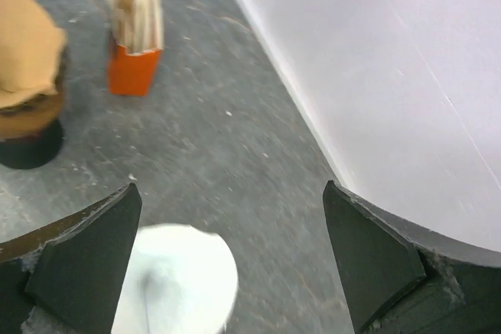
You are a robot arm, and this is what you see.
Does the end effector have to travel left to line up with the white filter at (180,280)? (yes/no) Yes
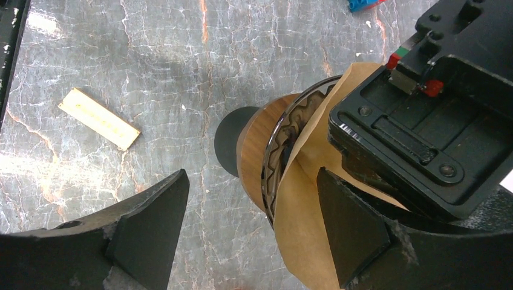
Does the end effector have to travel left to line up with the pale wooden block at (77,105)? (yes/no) Yes
